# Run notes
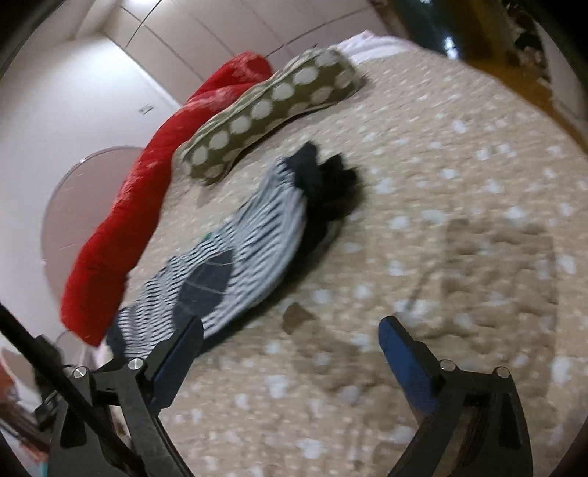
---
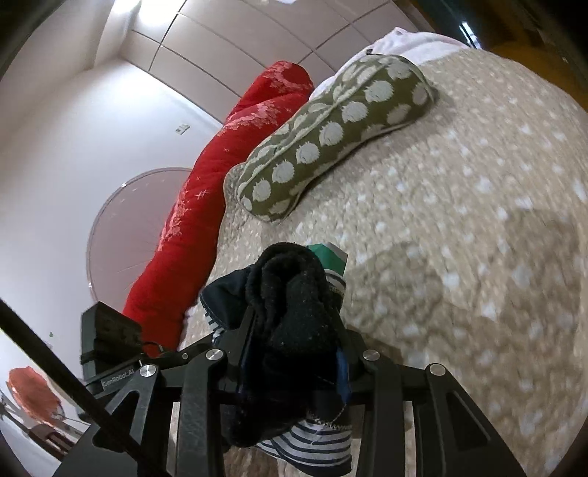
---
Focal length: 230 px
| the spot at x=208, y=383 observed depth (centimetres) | 6 |
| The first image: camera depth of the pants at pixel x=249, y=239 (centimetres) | 18 |
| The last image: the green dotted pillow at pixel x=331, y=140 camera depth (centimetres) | 30 |
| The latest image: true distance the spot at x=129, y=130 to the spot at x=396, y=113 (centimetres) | 216 |
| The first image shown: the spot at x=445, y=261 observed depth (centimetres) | 11 |
